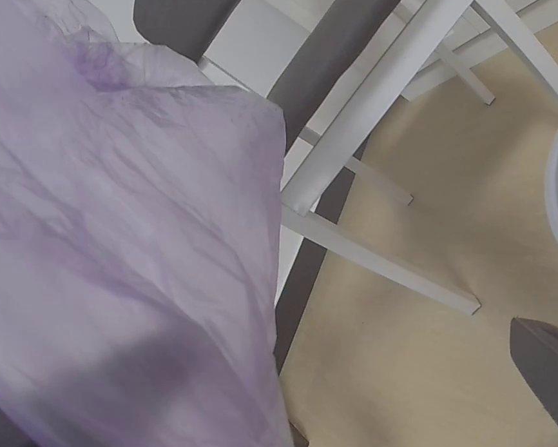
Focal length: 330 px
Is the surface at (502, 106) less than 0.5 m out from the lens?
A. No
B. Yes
A.
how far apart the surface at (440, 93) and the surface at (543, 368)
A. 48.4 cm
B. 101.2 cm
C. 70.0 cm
B.
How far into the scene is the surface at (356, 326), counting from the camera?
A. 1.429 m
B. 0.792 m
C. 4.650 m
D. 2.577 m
B.
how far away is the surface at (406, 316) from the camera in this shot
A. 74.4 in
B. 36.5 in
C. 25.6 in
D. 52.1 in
C.
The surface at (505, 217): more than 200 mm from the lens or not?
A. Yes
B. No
A.
